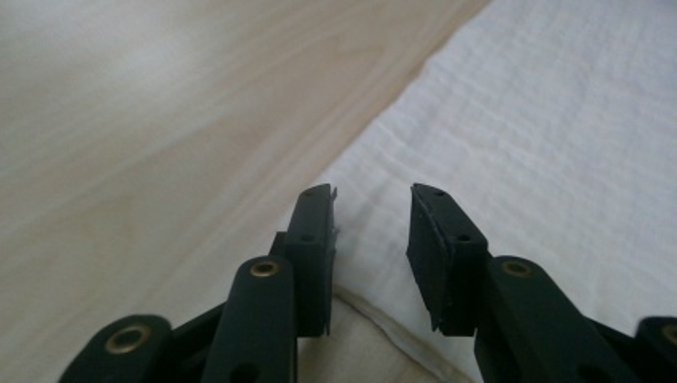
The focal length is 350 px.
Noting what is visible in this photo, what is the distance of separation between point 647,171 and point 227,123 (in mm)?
186

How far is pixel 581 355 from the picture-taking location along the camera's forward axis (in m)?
0.048

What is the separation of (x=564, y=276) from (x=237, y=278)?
0.386ft

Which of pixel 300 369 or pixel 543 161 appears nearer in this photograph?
pixel 300 369

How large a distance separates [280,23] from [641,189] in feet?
0.615

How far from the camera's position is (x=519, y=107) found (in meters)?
0.163

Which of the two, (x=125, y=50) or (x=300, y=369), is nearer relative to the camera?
(x=300, y=369)

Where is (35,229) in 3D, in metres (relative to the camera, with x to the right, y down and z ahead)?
(-0.105, 0.013, 0.120)

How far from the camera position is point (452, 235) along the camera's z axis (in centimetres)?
7.4

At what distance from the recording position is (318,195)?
0.095 meters

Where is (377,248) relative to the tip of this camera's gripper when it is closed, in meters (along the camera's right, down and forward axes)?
(0.004, 0.013, 0.011)

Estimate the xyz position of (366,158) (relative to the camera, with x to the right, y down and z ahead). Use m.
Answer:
(0.011, -0.014, 0.142)

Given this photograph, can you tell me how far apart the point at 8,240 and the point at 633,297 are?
21.9cm

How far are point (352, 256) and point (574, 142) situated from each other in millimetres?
117

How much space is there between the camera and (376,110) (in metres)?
0.158

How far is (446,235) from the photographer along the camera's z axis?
75mm

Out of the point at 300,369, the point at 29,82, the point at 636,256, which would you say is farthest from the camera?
the point at 29,82

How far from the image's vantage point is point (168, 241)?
0.396 feet

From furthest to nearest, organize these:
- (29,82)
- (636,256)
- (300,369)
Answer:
(29,82)
(636,256)
(300,369)

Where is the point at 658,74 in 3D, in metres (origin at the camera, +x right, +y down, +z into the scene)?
(0.172, -0.063, 0.185)

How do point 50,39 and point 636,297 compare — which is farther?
point 50,39

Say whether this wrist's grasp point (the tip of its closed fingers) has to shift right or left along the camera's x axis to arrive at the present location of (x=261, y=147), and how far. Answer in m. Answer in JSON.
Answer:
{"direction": "left", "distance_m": 0.042}

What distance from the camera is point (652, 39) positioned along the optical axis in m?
0.199

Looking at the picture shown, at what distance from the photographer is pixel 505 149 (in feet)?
0.496

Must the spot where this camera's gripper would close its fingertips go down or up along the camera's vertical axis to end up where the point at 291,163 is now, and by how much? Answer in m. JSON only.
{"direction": "up", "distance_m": 0.019}

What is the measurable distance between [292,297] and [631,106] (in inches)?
7.83

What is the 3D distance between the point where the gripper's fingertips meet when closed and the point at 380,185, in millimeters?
26
